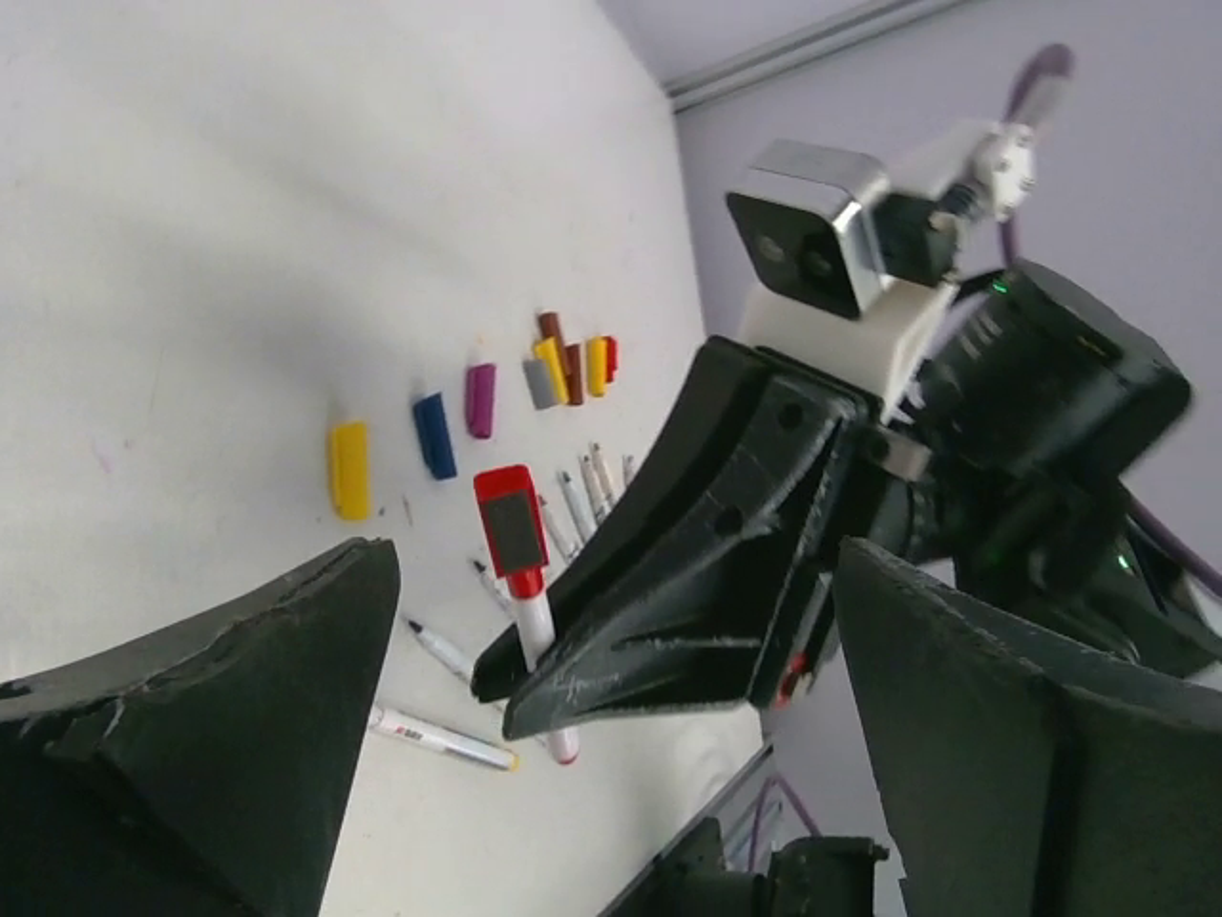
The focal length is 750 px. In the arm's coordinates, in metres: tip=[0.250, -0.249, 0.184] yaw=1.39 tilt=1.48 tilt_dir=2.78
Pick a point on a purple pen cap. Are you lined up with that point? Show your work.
Purple pen cap: at (482, 377)
Going straight down, the gripper lands at: (102, 643)
Error right in the picture ≈ 0.137 m
Error up in the picture ≈ 0.175 m
Picture right, in the arm's axes = (cos(yaw), sin(yaw)) = (cos(1.39), sin(1.39)) = (0.180, 0.984)
Picture up, in the arm's axes = (-sin(yaw), cos(yaw)) = (-0.984, 0.180)
Move = error right × picture right + error up × picture up = 0.137 × (0.180, 0.984) + 0.175 × (-0.984, 0.180) = (-0.148, 0.166) m
Target = tip + move = (0.250, -0.249) + (-0.148, 0.166) = (0.102, -0.083) m
Distance to move = √((-0.148)² + 0.166²) = 0.222 m
Lined up (within 0.02 m)? 0.222 ≥ 0.02, so no
